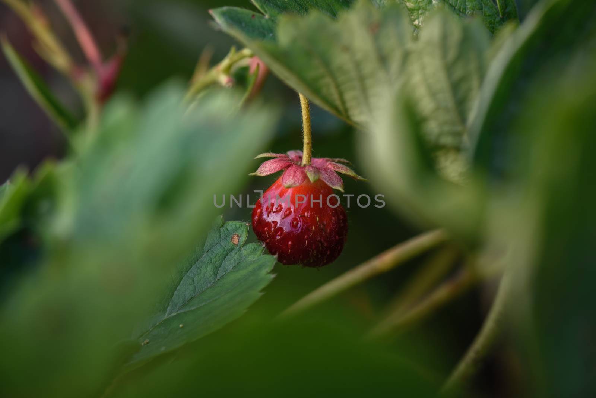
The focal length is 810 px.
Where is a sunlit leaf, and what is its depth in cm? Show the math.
Position in the image: (208, 289)
Edge pixels: (136, 361), (253, 243)
Size in the image = √((253 − 136)² + (361 − 243)²) = 166 px
Real size ≈ 2.9 cm
Depth = focal length × real size / size in the image = 810 × 2.9 / 166 = 14.2 cm
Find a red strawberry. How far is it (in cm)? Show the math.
Position in the image: (301, 209)
Edge pixels: (299, 151), (305, 265)
Size in the image = √((305 − 299)² + (265 − 151)²) = 114 px
Real size ≈ 2.6 cm
Depth = focal length × real size / size in the image = 810 × 2.6 / 114 = 18.5 cm
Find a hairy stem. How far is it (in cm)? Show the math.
Position in the image: (371, 269)
Edge pixels: (281, 314), (444, 232)
Size in the image = √((444 − 281)² + (314 − 232)²) = 182 px
Real size ≈ 4.4 cm
Depth = focal length × real size / size in the image = 810 × 4.4 / 182 = 19.6 cm
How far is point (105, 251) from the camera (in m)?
0.095
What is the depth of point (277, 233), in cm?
18.1
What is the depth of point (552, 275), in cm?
9.5
